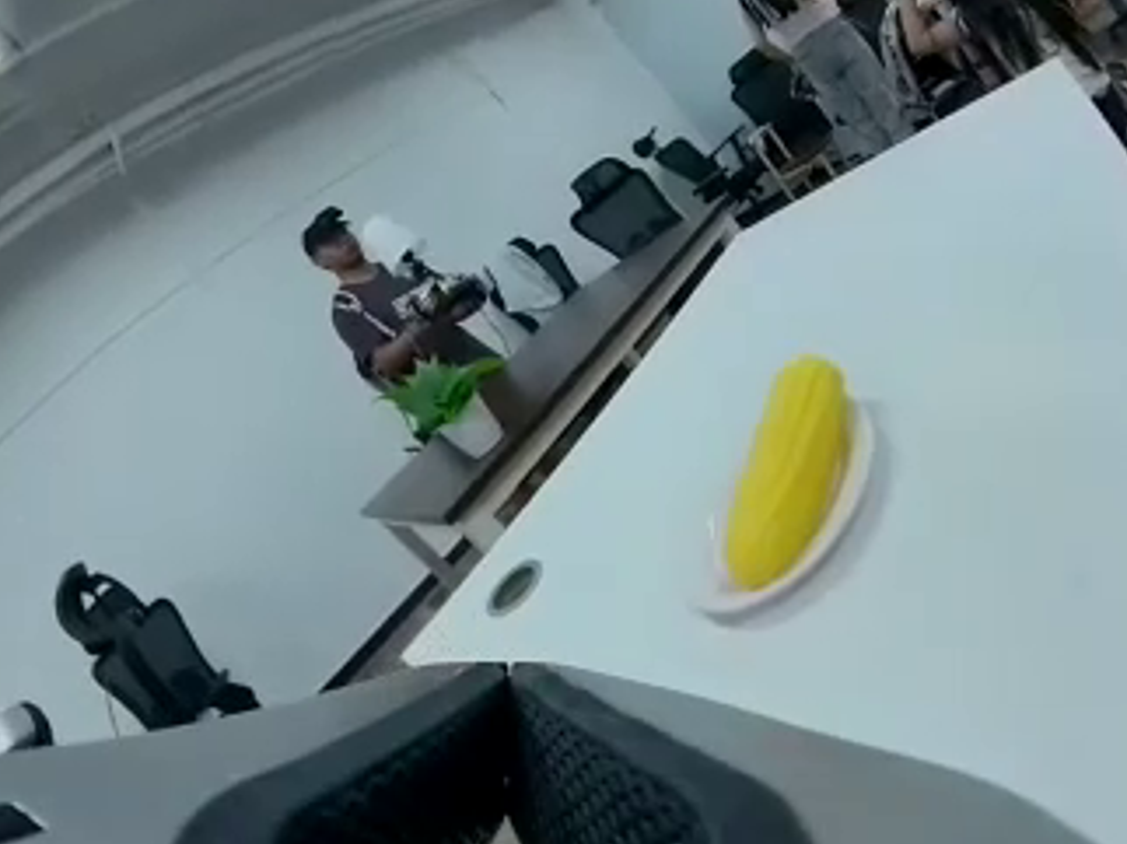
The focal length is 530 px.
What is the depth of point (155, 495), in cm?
239.6
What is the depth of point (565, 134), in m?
3.903
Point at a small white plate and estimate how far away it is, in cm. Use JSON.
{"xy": [726, 600], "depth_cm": 26.5}
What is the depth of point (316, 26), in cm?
257.5
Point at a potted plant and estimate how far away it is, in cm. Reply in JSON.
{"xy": [439, 397], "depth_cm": 99.5}
